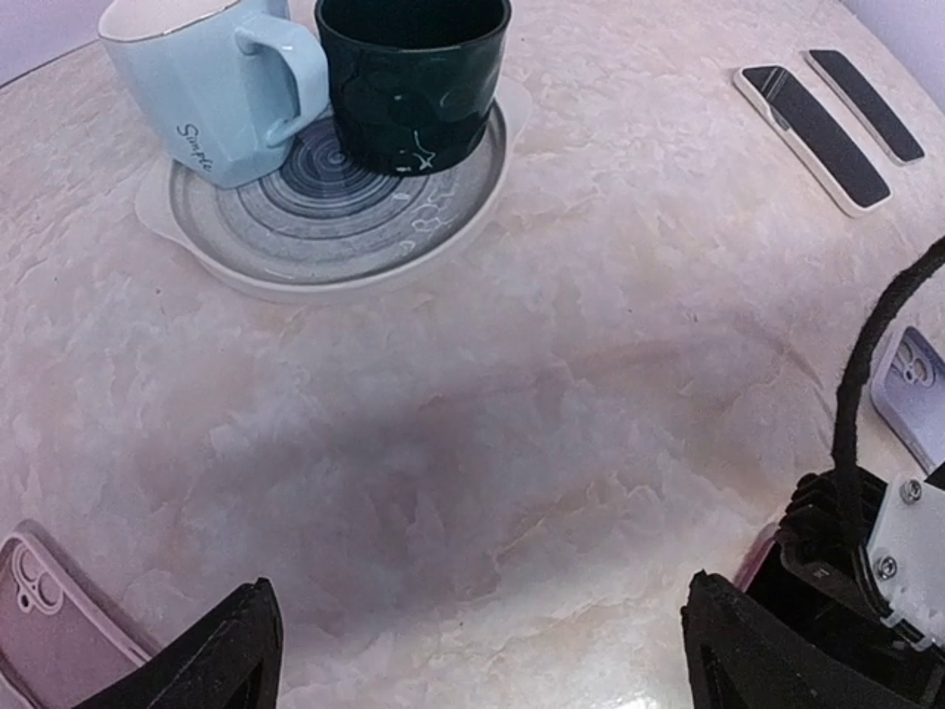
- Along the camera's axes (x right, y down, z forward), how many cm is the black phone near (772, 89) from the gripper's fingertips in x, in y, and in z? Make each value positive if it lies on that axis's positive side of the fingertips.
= (23.6, -26.1, 23.5)
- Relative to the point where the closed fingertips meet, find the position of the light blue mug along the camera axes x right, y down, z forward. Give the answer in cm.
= (-10.2, -16.4, 8.2)
